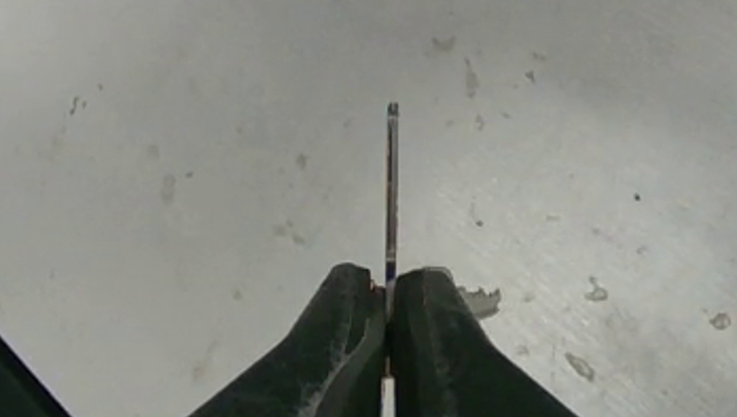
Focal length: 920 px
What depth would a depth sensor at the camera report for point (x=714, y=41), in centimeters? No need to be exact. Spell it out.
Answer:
Twenty-six centimetres.
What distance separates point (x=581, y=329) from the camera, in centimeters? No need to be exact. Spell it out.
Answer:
Twenty-eight centimetres.
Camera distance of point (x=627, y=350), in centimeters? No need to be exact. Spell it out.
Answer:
Twenty-eight centimetres.
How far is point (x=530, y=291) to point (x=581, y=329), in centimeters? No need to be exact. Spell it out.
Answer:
Two centimetres.
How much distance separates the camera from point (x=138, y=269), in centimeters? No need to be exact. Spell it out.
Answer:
Thirty-seven centimetres.
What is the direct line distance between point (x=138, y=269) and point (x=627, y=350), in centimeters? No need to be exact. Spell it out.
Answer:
Twenty centimetres.
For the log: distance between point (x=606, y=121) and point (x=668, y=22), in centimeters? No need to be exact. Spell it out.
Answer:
Three centimetres.
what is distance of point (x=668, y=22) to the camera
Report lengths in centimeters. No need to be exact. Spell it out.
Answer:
Twenty-seven centimetres.
